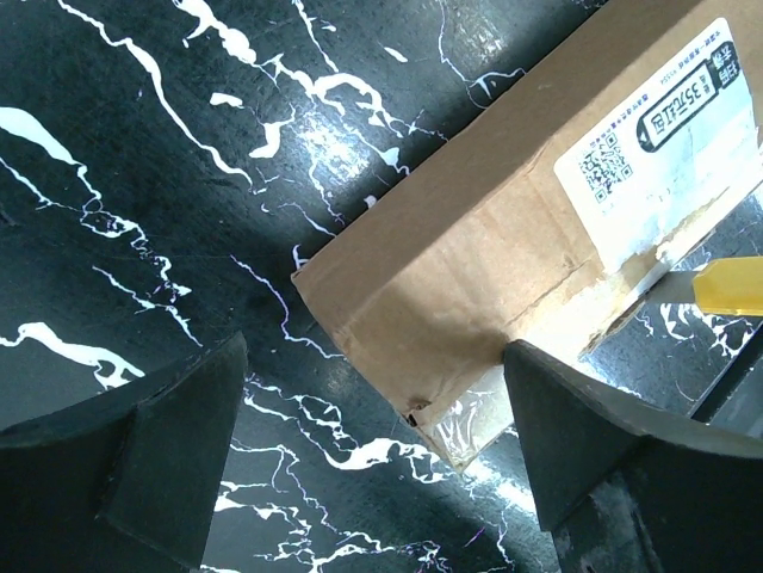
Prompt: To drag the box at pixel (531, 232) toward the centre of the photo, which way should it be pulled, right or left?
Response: left

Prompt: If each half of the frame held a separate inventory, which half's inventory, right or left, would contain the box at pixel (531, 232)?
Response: right

